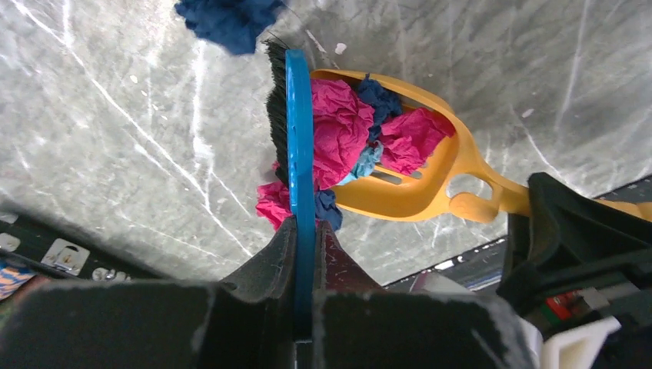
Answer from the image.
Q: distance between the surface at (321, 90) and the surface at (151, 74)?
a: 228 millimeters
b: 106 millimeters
b
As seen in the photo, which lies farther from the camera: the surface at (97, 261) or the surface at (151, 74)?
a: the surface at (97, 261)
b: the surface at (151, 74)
a
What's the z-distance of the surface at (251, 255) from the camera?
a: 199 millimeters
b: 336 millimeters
b
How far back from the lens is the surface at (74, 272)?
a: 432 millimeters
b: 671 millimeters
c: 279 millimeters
c
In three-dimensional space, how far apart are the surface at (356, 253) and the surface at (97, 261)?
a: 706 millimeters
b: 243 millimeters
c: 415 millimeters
b
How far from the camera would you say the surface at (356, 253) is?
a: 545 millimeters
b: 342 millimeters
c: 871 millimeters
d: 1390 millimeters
b
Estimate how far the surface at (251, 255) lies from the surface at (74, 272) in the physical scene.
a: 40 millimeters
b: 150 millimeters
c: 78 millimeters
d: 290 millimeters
b
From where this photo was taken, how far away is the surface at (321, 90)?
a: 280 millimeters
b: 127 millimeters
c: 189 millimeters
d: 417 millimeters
c
